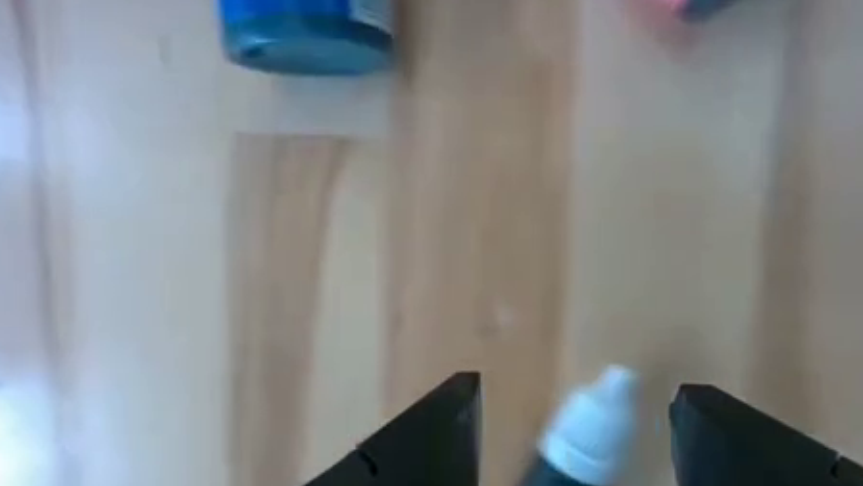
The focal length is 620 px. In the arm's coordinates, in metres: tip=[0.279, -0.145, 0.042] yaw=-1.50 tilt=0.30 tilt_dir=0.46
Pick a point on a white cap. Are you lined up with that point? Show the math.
White cap: pixel (587, 435)
Going straight down, the gripper lands at: (584, 363)
Offset right in the image ≈ 0.000 m
Offset up in the image ≈ -0.014 m
Image right, in the arm's axes = (cos(yaw), sin(yaw)) = (cos(-1.50), sin(-1.50)) = (0.071, -0.997)
Image up, in the arm's axes = (-sin(yaw), cos(yaw)) = (0.997, 0.071)
Move = offset right · image right + offset up · image up = 0.000 · (0.071, -0.997) + (-0.014) · (0.997, 0.071) = (-0.014, -0.001) m
Goal = tip + move = (0.279, -0.145) + (-0.014, -0.001) = (0.265, -0.146) m
Distance to move = √((-0.014)² + (-0.001)²) = 0.014 m
Lined up (within 0.02 m)? 0.014 < 0.02, so yes
